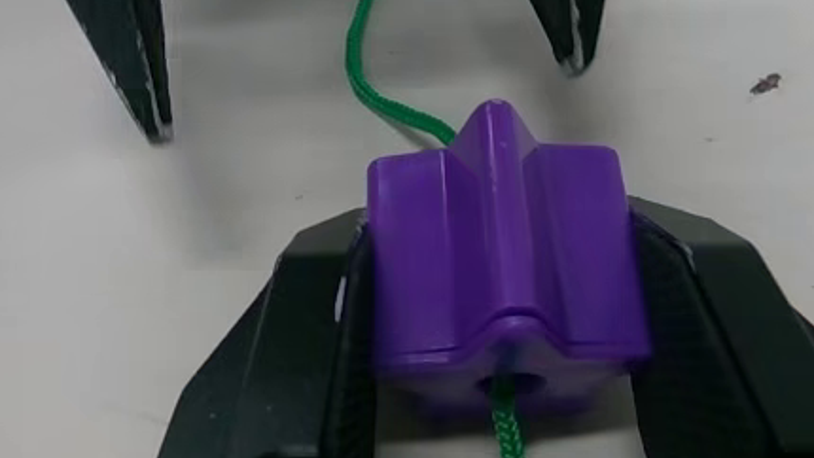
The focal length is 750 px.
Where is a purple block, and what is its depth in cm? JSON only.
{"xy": [506, 273], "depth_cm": 7.3}
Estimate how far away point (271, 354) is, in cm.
6.6
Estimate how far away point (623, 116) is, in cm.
12.3
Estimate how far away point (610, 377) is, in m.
0.08
